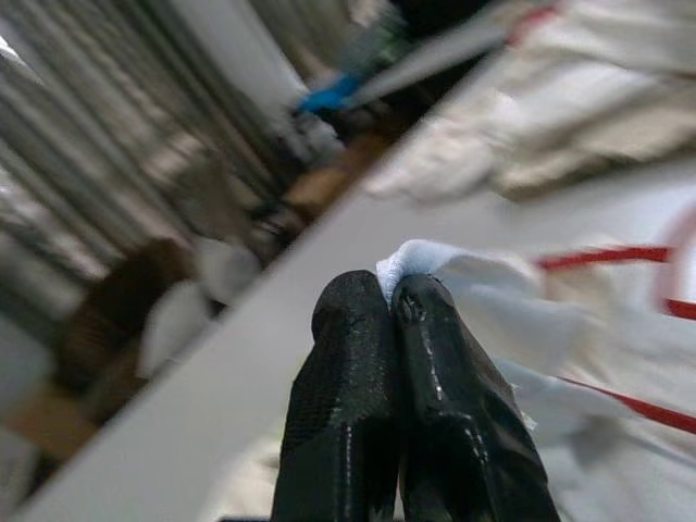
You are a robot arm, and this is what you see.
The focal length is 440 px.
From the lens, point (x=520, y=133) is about 46.0 centimetres away.
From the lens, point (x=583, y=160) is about 41.5 centimetres away.
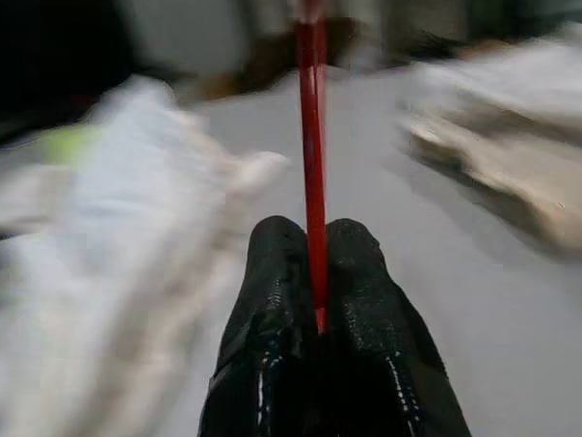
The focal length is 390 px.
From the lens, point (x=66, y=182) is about 26.8 centimetres away.
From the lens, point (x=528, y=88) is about 33.2 centimetres away.
